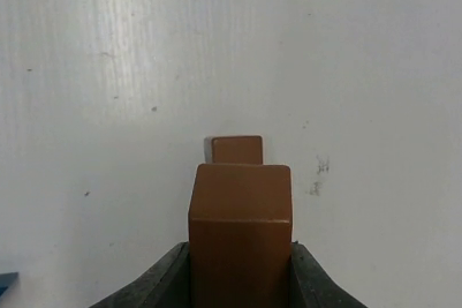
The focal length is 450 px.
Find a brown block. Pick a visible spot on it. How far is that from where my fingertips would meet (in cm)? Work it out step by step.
Where the fingertips would meet: at (240, 253), depth ≈ 14.9 cm
Brown block: at (241, 203), depth ≈ 12.9 cm
Forward = object depth - fingertip depth = 12.9 - 14.9 = -2.0 cm
Right of the fingertips ≈ 0.1 cm
Down from the fingertips ≈ -1.7 cm
Distance = √(forward² + right² + down²) = √((-2.0)² + 0.1² + (-1.7)²) = 2.6 cm
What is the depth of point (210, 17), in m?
0.269
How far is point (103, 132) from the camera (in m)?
0.262
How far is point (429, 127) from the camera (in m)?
0.319
